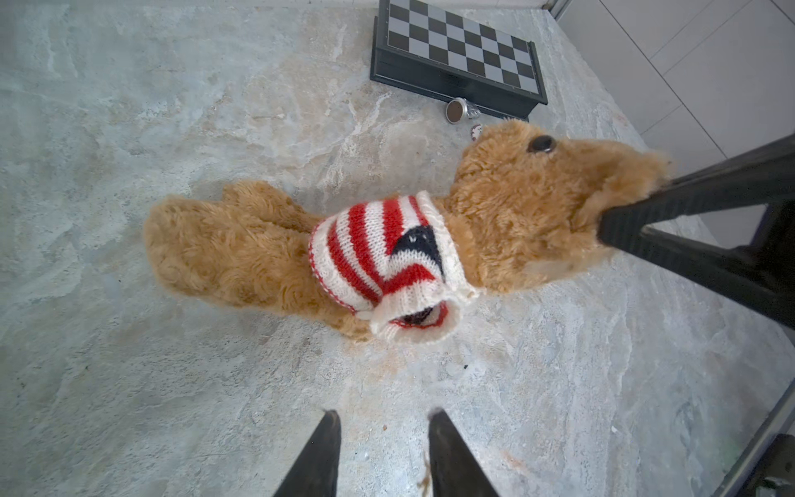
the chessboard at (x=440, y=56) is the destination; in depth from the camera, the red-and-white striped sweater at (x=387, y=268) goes farther
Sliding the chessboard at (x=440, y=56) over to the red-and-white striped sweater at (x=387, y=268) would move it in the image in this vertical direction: down.
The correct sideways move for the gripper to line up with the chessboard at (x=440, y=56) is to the right.
